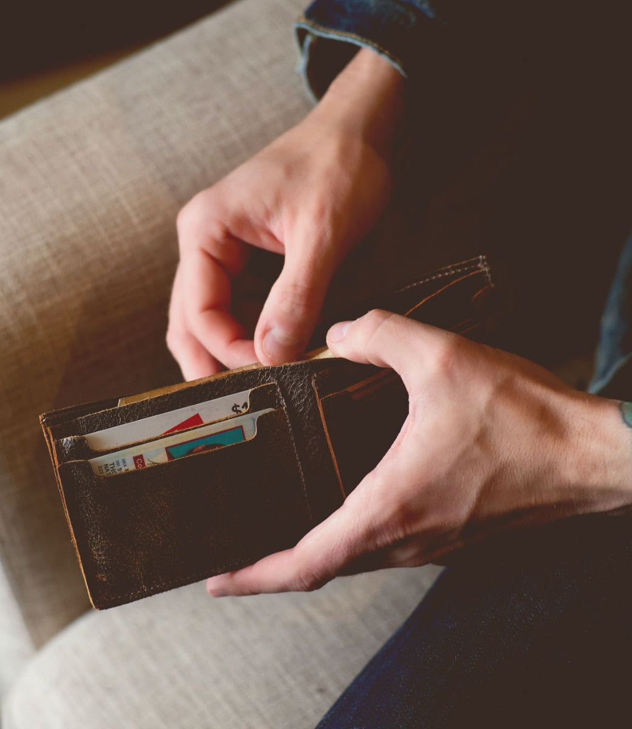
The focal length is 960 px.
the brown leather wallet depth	41 cm
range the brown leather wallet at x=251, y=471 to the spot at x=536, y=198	24 cm
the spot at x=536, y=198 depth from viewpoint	53 cm
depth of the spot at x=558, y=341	57 cm
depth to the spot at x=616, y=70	53 cm
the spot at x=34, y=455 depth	47 cm
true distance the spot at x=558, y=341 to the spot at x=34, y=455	31 cm
